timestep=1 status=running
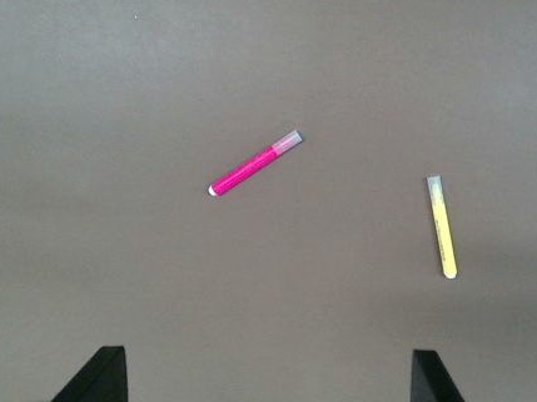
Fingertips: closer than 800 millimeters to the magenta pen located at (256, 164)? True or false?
true
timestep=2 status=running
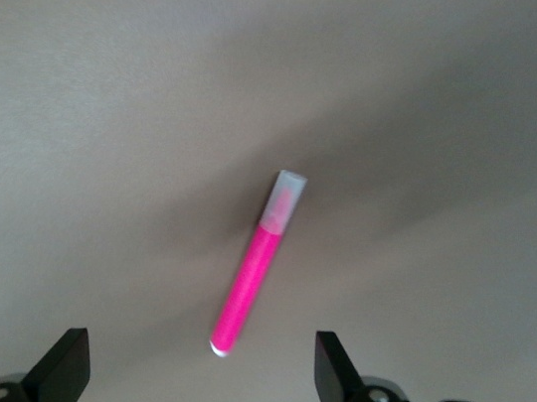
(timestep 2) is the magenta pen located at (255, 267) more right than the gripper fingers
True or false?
true
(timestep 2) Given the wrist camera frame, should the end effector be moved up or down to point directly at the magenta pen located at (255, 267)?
up
